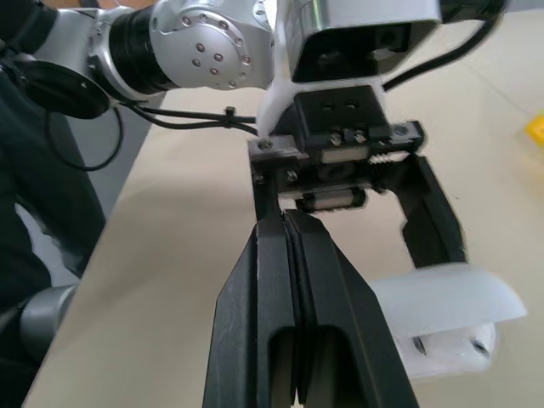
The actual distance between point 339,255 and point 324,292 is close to 1.4 centimeters.
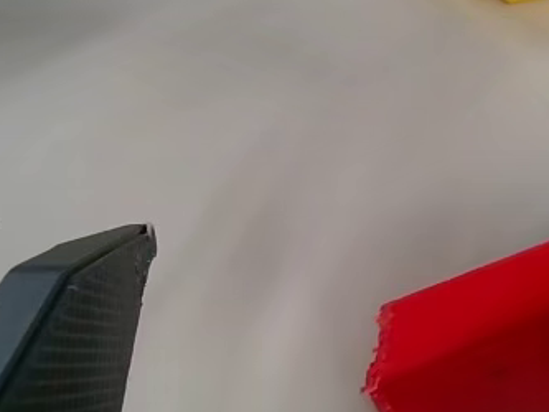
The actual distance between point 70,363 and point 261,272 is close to 17.0 centimeters.
